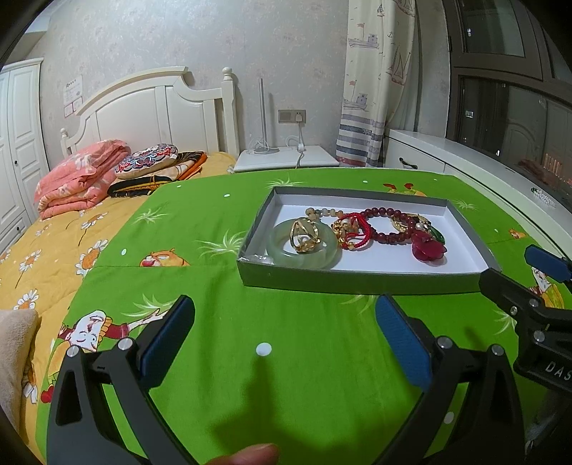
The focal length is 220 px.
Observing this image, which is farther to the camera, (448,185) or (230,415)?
(448,185)

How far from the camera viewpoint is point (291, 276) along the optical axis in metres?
0.19

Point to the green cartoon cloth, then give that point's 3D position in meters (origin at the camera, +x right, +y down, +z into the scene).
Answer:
(286,357), at (0.001, 0.094, 0.152)

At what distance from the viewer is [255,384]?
0.436 feet

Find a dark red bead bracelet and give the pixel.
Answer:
(387, 230)

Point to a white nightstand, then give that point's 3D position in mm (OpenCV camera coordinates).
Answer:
(286,159), at (4, -395, 1106)

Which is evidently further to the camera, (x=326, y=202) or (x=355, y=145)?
(x=355, y=145)

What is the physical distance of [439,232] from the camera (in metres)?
0.25

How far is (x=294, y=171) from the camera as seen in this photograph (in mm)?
477

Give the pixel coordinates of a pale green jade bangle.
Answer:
(303, 258)

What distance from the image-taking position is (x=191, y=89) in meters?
1.06

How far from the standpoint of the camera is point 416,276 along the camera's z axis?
172mm

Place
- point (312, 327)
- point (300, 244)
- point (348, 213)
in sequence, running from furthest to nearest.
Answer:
point (348, 213) → point (300, 244) → point (312, 327)

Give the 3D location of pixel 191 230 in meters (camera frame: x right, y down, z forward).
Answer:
(-0.135, -0.006, 0.298)

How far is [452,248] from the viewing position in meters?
0.24

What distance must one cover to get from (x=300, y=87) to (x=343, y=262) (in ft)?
4.35

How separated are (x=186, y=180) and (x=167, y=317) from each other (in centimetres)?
46.3

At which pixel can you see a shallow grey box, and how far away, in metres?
[357,281], 0.186 metres

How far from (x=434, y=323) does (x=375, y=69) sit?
1170mm

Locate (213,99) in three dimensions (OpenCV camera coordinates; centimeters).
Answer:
(-43.7, -82.8, 111.6)

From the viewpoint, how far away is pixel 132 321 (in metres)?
0.17

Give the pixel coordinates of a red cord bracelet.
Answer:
(357, 237)

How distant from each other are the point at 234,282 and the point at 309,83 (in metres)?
1.37
